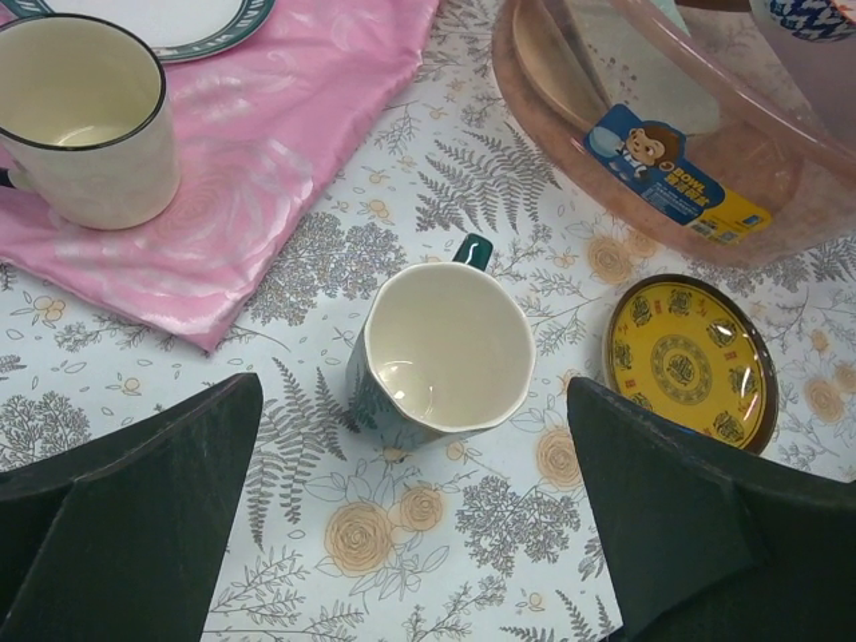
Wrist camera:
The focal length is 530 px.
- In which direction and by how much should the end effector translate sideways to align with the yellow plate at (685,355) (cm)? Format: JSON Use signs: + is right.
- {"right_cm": 20.8}
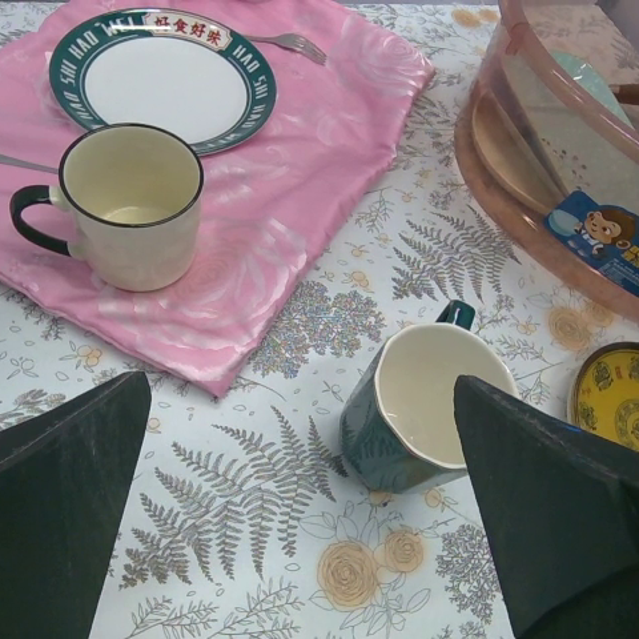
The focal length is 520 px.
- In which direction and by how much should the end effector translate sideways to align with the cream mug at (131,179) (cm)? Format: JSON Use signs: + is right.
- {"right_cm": -12.6}
